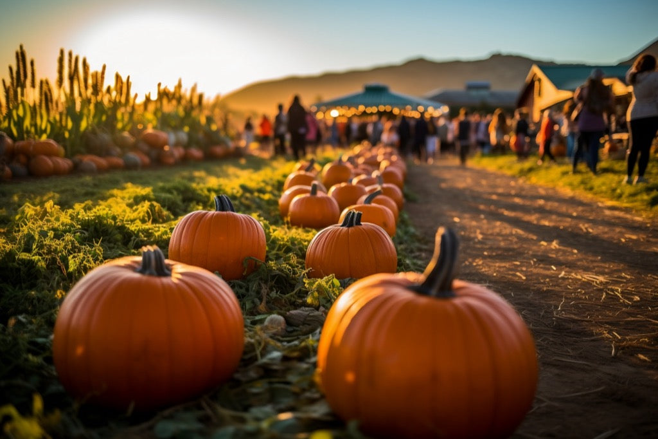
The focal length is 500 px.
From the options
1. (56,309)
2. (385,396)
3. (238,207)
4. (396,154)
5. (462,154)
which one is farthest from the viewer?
(462,154)

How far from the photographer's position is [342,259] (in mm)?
3803

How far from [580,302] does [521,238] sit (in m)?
2.49

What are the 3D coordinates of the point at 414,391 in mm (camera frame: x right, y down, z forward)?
(308, 621, 1795)

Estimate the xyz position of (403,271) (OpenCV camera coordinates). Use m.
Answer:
(0.70, 0.48, 4.64)

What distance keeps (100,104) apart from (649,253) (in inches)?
448

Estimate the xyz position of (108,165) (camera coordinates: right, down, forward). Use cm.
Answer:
(-484, -118, 1092)

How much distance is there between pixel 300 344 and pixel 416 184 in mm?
11120

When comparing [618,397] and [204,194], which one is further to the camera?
[204,194]

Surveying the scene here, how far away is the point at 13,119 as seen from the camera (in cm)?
935

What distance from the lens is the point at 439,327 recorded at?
1859 millimetres

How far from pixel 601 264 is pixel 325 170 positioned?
510cm

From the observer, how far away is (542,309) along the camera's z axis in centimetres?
387

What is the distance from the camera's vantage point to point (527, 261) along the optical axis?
17.4ft

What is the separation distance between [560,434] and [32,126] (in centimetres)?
1062

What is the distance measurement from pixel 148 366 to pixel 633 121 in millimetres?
8770

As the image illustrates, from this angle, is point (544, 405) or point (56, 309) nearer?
point (544, 405)

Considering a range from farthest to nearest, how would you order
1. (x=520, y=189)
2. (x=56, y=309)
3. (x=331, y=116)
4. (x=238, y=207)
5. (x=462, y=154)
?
(x=331, y=116), (x=462, y=154), (x=520, y=189), (x=238, y=207), (x=56, y=309)

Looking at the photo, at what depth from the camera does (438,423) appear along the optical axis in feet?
5.94

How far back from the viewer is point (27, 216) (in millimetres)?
4863

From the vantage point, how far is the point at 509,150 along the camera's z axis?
89.3 feet

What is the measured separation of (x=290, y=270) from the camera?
386cm
